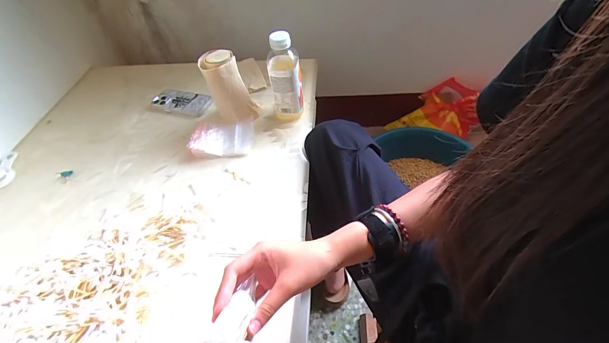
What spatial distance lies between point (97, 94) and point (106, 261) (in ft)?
1.78

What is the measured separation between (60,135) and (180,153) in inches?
12.79

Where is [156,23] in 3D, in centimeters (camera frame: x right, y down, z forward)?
(-44.8, -44.7, 90.1)

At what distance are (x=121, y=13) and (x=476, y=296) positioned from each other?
1095 millimetres

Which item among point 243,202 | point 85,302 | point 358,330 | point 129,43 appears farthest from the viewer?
point 129,43

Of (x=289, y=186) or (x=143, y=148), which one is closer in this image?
(x=289, y=186)

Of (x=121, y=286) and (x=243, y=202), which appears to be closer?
(x=121, y=286)

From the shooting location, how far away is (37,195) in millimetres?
586

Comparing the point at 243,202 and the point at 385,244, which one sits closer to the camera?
the point at 385,244

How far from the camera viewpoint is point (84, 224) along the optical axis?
1.720ft

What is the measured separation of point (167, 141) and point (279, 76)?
284 millimetres

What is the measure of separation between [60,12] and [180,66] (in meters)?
0.42

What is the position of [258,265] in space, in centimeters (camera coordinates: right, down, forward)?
(-4.8, 9.8, 30.8)

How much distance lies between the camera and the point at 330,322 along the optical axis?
2.526 feet

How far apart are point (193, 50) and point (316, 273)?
2.777 feet

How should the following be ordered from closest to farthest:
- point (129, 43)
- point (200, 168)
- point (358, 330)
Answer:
point (200, 168), point (358, 330), point (129, 43)

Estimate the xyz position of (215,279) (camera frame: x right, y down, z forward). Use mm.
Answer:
(-136, 166, 457)

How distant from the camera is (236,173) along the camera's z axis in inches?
22.80

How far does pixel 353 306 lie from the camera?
2.591 feet

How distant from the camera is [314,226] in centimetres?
51.5

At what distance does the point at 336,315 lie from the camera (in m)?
0.78

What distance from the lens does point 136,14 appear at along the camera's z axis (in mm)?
877

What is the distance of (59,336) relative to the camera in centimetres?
37.9
